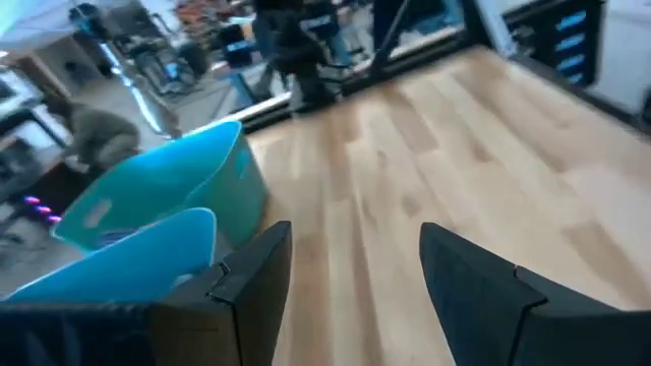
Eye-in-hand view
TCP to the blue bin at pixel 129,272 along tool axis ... 8.1 in.
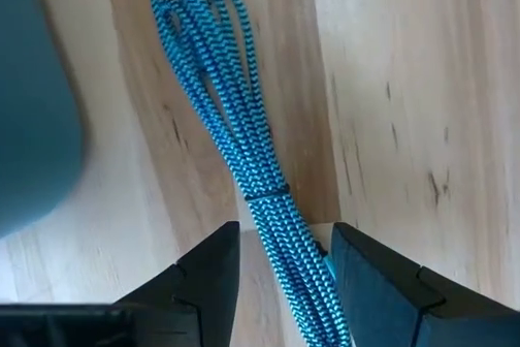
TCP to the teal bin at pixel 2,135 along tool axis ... 0.4 in.
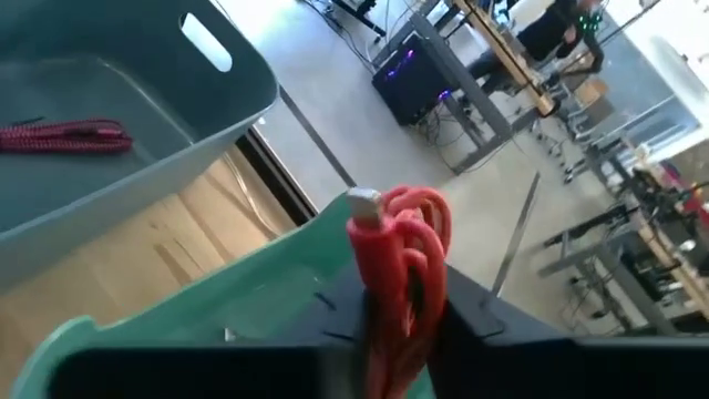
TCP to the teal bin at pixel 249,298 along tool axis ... 6.5 in.
